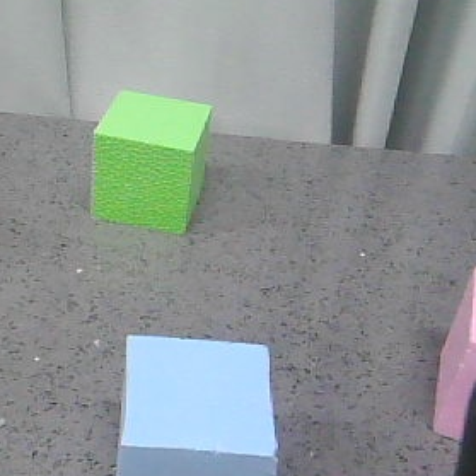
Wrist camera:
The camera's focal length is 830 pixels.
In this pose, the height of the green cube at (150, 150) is 6.1 cm.
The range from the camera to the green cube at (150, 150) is 48.5 cm.
